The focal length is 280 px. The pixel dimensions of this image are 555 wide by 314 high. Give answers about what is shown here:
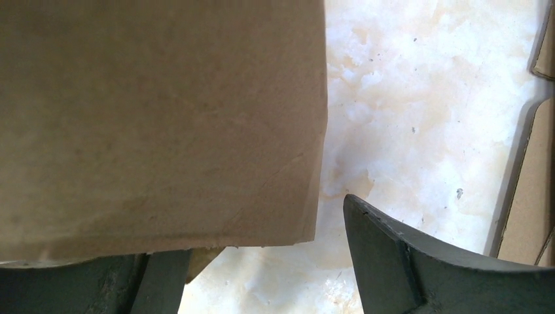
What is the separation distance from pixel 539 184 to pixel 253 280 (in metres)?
0.17

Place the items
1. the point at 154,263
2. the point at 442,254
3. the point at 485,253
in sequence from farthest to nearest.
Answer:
the point at 485,253 → the point at 154,263 → the point at 442,254

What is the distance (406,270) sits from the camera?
0.08 meters

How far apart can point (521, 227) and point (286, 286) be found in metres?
0.13

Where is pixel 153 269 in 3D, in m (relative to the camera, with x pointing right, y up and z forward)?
(-0.041, -0.037, 0.093)

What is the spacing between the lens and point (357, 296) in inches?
6.37

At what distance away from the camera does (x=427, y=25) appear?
167mm

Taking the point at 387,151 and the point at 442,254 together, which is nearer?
the point at 442,254

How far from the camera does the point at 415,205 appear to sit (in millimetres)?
162

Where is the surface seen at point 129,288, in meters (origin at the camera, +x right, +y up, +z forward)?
(-0.041, -0.036, 0.078)

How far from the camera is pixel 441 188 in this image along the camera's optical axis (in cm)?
16.2

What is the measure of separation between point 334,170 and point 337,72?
5.8 cm

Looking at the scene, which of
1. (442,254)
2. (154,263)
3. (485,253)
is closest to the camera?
(442,254)

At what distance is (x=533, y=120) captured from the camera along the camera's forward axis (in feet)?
0.50

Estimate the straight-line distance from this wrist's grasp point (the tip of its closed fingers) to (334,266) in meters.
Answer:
0.06

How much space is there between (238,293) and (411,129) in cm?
14.0

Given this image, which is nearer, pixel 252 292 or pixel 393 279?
pixel 393 279

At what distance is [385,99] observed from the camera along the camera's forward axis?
16.6cm

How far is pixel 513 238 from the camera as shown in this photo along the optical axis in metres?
0.15

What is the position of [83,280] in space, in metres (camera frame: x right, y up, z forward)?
(-0.041, -0.026, 0.059)

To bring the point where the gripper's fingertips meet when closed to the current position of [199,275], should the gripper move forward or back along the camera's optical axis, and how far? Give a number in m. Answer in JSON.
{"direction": "forward", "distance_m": 0.019}

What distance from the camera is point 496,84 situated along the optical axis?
0.535 feet

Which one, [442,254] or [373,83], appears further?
[373,83]

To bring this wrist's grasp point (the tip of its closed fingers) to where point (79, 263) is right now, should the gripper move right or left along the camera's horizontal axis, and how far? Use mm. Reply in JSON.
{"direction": "left", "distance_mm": 38}

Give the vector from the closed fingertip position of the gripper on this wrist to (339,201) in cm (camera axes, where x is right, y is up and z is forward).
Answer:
(4.0, -0.5, 1.6)

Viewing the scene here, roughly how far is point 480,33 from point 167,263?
205 mm

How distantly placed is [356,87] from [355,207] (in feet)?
0.25
